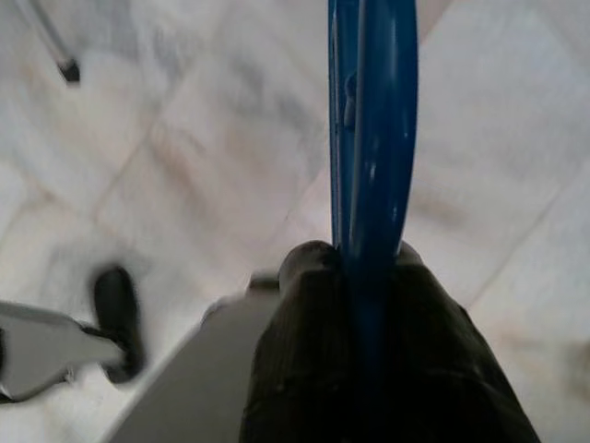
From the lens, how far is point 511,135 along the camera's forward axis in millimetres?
609

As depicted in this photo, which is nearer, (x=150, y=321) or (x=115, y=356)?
(x=115, y=356)

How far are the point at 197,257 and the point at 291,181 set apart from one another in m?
0.21

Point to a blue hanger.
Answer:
[374, 139]

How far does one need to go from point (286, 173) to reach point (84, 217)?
361mm

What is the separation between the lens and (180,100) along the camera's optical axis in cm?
63.1

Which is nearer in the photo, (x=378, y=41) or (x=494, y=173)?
(x=378, y=41)

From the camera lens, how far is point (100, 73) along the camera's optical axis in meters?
0.64

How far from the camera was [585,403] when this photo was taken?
0.64 meters

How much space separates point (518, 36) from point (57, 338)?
2.583ft

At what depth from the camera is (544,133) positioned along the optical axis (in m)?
0.61

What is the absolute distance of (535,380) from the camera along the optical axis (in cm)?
63.4

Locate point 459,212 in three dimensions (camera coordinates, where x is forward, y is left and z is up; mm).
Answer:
(618, -276, 4)

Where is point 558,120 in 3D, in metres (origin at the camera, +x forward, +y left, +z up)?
(0.606, -0.434, 0.155)

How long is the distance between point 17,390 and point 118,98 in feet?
1.52

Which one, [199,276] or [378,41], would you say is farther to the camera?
[199,276]

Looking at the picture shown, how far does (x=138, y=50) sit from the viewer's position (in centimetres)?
63.3

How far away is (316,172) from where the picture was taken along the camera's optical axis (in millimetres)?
623
